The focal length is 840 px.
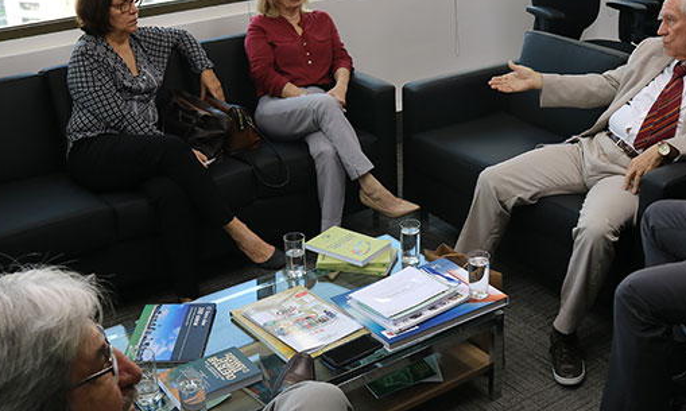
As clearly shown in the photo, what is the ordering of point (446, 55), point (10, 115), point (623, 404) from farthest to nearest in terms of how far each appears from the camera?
point (446, 55)
point (10, 115)
point (623, 404)

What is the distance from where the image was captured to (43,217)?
125 inches

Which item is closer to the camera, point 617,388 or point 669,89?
point 617,388

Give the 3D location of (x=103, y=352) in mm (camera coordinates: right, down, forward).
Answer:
(-365, 224, 1312)

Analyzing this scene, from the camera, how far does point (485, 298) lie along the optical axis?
2538 millimetres

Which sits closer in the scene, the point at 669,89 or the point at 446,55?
the point at 669,89

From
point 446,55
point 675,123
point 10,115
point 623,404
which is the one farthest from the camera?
point 446,55

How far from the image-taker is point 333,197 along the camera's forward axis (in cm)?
366

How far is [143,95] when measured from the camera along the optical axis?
3.56 meters

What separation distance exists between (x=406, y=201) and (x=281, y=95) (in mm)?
753

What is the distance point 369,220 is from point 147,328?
5.52 feet

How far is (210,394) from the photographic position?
86.9 inches

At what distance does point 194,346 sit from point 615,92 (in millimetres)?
1960

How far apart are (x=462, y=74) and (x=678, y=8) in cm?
114

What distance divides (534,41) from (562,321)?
1.56 metres

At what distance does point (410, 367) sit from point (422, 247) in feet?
3.75

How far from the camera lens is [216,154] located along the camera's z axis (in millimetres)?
3591

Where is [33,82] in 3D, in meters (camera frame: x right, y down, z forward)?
(-1.27, -0.51, 3.56)

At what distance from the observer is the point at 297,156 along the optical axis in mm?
3660

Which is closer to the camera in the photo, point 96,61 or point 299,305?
point 299,305

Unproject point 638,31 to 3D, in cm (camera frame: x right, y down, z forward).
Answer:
(171, -101, 475)

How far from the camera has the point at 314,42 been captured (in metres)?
3.98

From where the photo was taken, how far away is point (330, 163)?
365cm
